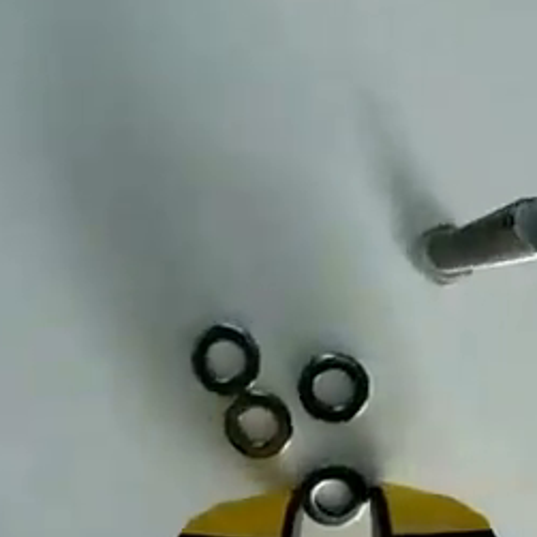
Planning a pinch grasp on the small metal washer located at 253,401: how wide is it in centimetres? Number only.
1.8

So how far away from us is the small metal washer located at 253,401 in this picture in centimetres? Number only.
12.0

